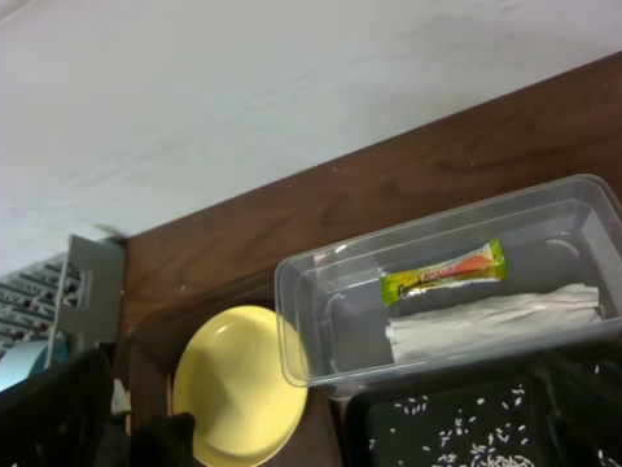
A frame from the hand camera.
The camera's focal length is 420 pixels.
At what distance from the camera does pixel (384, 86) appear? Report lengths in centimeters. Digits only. 51
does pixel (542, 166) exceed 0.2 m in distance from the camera Yes
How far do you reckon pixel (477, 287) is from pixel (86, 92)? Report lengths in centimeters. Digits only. 48
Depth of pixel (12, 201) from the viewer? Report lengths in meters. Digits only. 0.60
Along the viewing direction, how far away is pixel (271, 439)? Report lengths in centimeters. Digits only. 48
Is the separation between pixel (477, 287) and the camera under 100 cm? Yes
